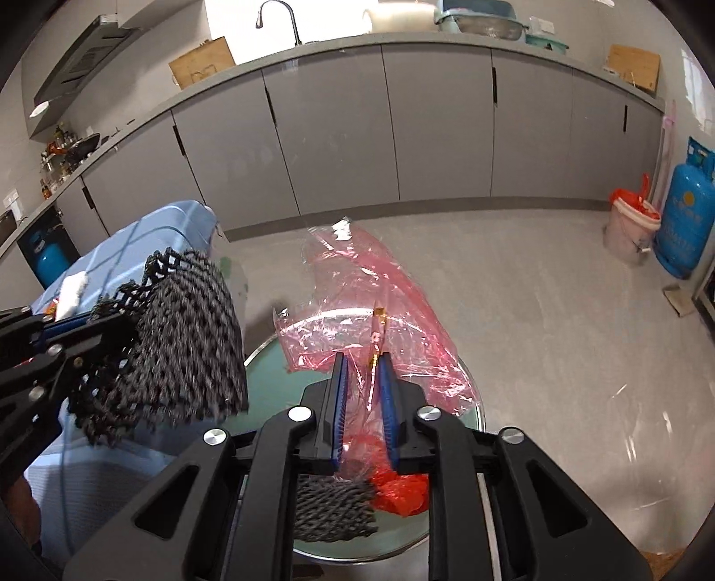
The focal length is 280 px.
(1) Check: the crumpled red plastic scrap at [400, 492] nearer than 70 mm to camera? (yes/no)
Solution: no
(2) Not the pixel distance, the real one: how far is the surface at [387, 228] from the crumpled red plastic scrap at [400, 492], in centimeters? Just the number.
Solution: 103.2
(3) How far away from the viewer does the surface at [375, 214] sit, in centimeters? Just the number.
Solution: 114.1
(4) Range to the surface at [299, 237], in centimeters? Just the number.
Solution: 116.5
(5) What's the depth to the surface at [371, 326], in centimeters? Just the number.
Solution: 14.3
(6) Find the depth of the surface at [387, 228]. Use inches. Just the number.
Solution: 43.5
